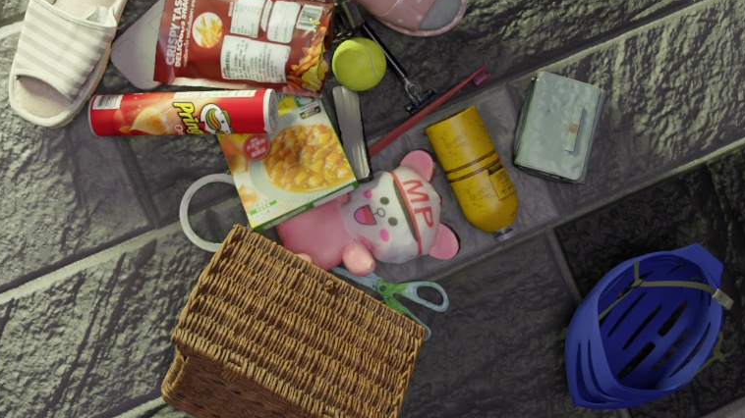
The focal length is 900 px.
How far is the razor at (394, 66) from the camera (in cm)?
112.1
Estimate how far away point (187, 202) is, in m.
1.087
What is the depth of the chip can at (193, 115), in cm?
105.1
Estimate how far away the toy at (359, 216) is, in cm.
107.8
